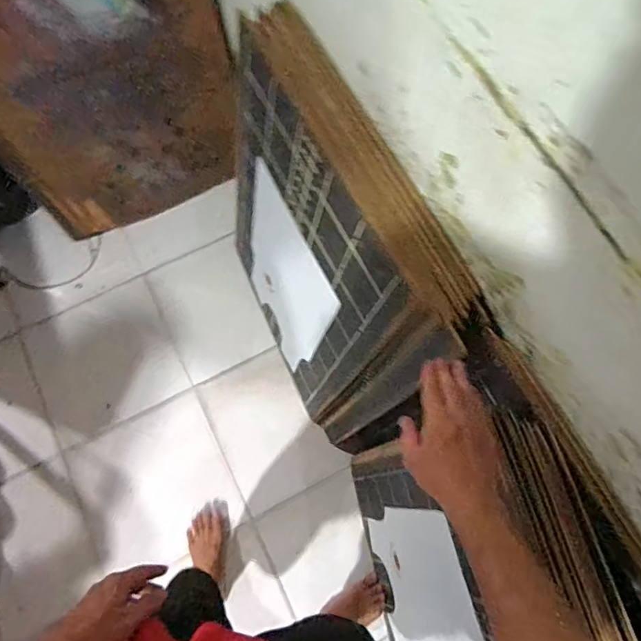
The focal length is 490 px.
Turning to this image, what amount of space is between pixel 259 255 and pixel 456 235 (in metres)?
0.716

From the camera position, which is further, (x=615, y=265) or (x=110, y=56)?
(x=110, y=56)

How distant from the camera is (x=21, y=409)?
1.374 metres

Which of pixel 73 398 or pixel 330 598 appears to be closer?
pixel 330 598

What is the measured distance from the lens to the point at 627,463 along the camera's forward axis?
52.7 cm

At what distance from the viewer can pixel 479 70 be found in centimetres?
47.3

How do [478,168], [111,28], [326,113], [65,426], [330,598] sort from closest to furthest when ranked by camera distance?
[478,168] → [326,113] → [111,28] → [330,598] → [65,426]

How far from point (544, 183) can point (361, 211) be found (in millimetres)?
295

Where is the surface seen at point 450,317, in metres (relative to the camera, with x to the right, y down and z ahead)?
(0.173, -0.004, 0.652)

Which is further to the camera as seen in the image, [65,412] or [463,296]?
[65,412]

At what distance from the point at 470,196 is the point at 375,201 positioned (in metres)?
0.152

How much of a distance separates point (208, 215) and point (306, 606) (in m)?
1.134

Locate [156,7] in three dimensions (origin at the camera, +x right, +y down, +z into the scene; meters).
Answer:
(-0.385, -0.734, 1.146)

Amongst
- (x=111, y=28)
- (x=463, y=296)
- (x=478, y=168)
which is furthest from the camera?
(x=111, y=28)

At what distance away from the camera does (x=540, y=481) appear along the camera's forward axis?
1.920ft

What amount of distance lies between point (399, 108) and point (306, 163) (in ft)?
0.714

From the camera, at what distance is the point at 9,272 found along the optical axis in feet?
5.000

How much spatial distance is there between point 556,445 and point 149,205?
1352 mm

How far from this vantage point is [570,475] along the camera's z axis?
1.901 ft

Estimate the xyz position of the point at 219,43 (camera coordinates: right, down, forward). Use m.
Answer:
(-0.266, -0.724, 1.277)

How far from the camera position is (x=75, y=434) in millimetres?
1377

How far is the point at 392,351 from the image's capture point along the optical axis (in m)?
0.814

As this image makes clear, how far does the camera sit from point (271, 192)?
103.2 centimetres
